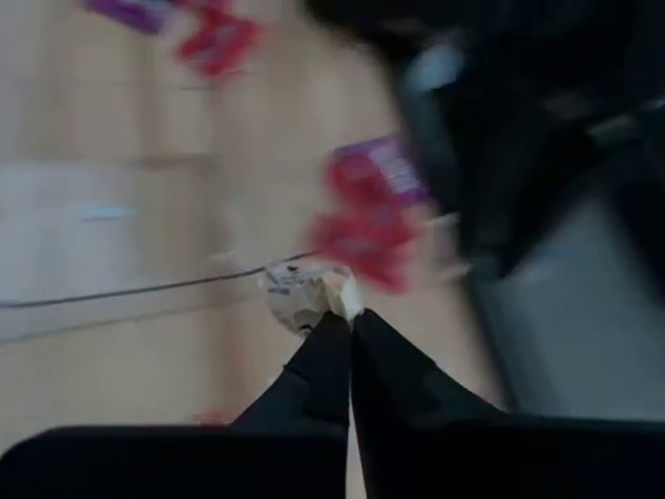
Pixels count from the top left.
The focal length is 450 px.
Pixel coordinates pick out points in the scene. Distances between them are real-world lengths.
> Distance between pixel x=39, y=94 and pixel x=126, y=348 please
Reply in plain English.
Straight line: 24.5 centimetres.
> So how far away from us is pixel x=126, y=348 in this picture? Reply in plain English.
Approximately 32.6 centimetres.
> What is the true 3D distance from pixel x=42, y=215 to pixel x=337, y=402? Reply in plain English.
Close to 36.1 centimetres.
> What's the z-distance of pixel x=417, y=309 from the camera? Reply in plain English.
46.4 centimetres from the camera.
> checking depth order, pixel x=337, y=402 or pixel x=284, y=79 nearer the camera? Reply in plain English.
Pixel x=337, y=402 is closest.
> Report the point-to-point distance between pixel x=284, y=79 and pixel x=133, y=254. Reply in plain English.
roughly 28.5 centimetres
